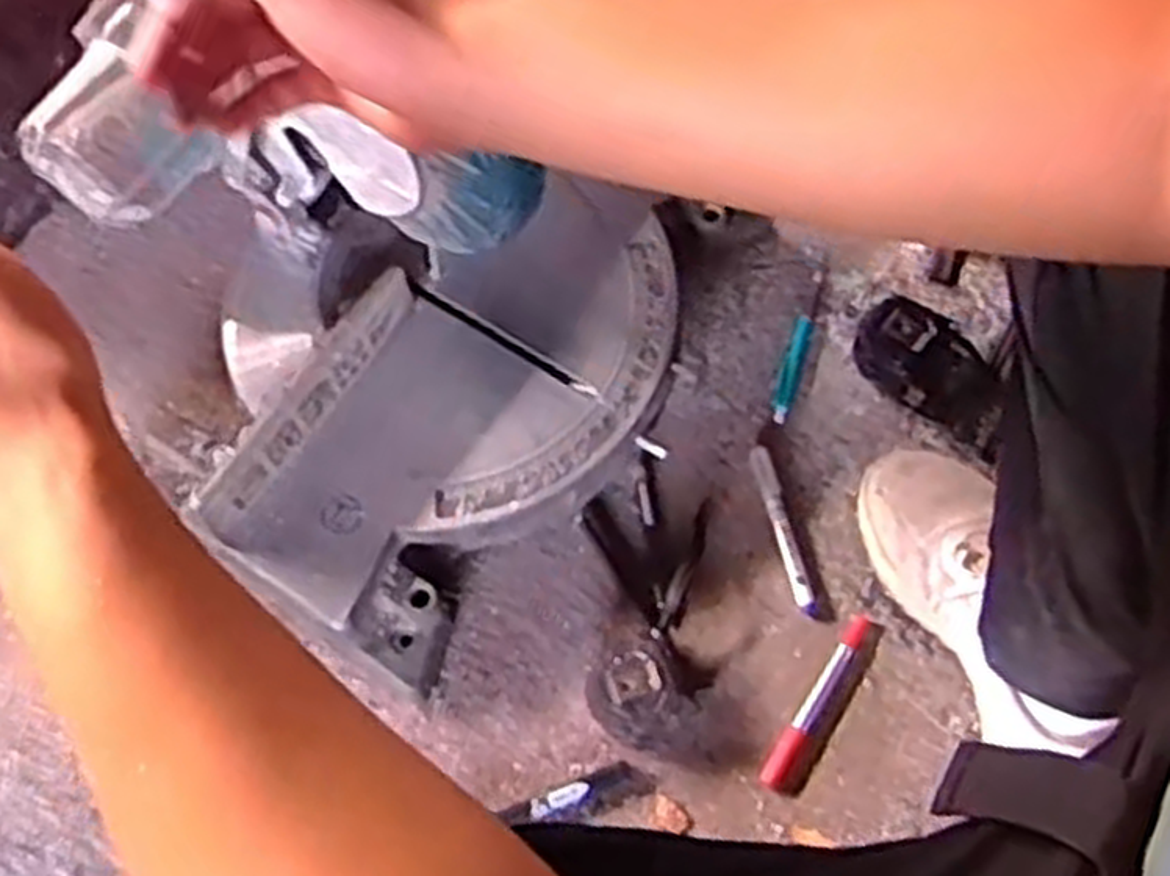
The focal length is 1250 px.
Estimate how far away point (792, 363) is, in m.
0.991
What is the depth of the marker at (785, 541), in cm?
93.7
